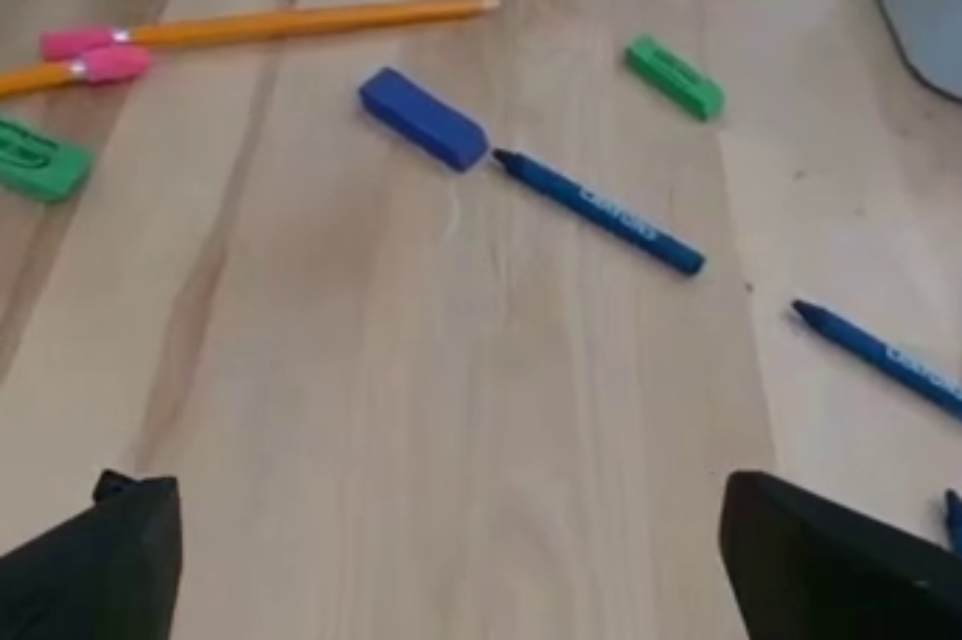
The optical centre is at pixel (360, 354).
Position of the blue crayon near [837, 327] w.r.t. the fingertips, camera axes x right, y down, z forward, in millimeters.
(162, -29, 219)
